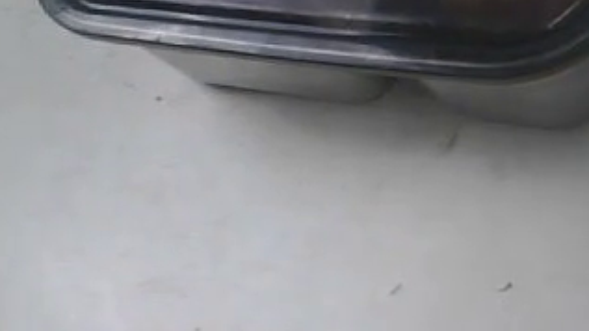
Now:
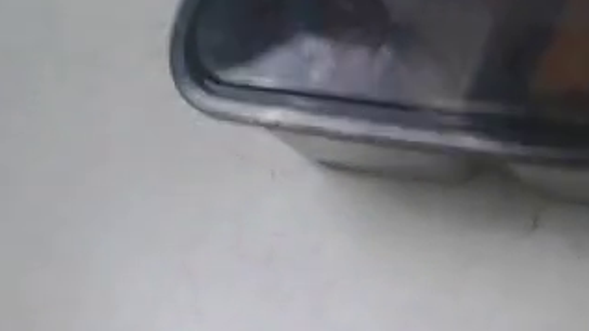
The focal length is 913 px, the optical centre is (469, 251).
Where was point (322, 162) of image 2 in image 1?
[211, 84]
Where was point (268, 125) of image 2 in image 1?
[148, 44]
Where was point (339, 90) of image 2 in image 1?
[228, 3]
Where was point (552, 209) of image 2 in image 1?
[467, 128]
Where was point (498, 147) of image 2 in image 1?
[411, 62]
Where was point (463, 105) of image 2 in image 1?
[369, 17]
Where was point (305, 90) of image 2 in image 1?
[189, 3]
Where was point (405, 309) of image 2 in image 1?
[316, 240]
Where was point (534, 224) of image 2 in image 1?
[448, 144]
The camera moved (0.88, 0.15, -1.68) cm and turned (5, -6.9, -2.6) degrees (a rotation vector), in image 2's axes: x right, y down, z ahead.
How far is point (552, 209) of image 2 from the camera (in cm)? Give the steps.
Same point in image 1: (467, 128)
Lens distortion: small
With the camera's turn undone = (467, 128) rotated by (-5, 6.9, 2.6) degrees = (581, 210)
Disparity in x = 581 - 552 = 29 px
Pixels from centre = 581 - 469 = 112 px
Depth = (focal length * move right - pixels from centre * move ahead) / disparity = (913 * 0.88 - 112 * (-1.68)) / 29 = (803.44 - (-188.16)) / 29 = 991.6 / 29 = 34.2 cm
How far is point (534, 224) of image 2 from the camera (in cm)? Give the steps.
Same point in image 1: (448, 144)
Lens distortion: small
With the camera's turn undone = (448, 144) rotated by (-5, 6.9, 2.6) degrees = (561, 226)
Disparity in x = 561 - 534 = 27 px
Pixels from centre = 561 - 469 = 92 px
Depth = (focal length * move right - pixels from centre * move ahead) / disparity = (913 * 0.88 - 92 * (-1.68)) / 27 = (803.44 - (-154.56)) / 27 = 958 / 27 = 35.5 cm
